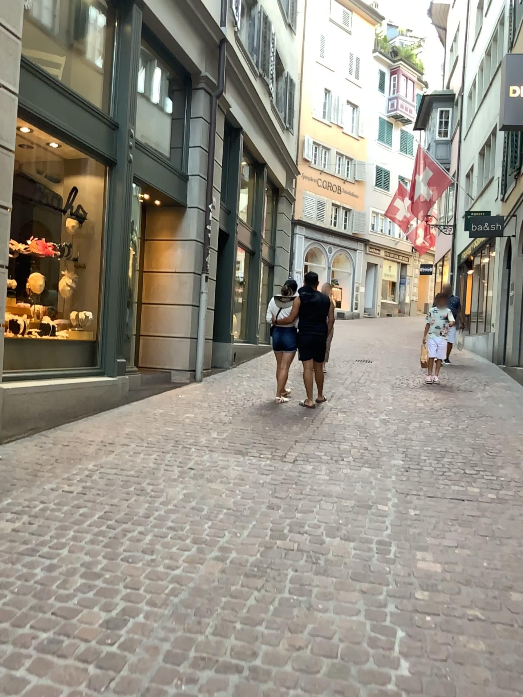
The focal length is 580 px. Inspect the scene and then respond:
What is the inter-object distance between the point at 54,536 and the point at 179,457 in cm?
151

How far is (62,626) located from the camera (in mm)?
2242

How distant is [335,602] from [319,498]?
1.25 metres

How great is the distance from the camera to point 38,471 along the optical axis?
4.03m

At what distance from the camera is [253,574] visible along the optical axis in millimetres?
2715

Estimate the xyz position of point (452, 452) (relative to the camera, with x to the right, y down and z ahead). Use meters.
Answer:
(1.63, 0.95, 4.94)

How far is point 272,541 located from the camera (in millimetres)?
3078

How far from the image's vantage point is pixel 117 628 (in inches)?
88.2

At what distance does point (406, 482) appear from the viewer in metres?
4.11

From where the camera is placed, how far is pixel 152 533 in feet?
10.2

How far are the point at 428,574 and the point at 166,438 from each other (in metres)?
2.72

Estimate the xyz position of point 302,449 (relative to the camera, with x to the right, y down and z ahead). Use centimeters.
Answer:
(35, 91, 485)

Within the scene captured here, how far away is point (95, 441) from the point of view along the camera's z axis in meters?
4.78

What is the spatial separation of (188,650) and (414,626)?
90 cm

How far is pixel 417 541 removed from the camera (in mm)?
3117

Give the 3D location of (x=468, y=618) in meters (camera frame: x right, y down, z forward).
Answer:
(0.86, 1.15, 2.40)
